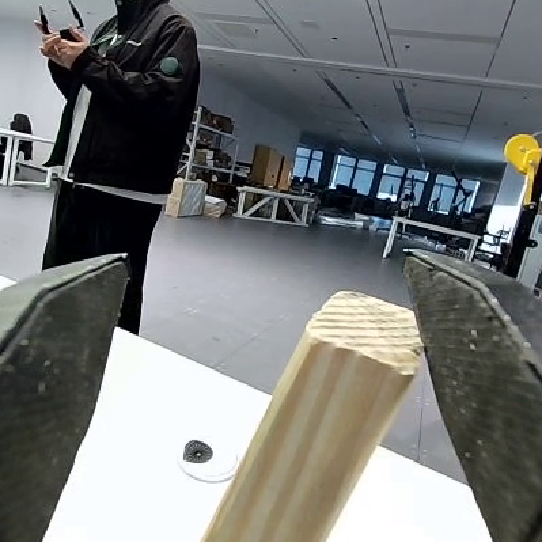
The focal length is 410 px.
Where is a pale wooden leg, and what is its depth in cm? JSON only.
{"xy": [355, 363], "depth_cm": 8.8}
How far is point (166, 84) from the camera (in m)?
1.075
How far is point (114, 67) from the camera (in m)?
1.031
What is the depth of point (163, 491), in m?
0.305
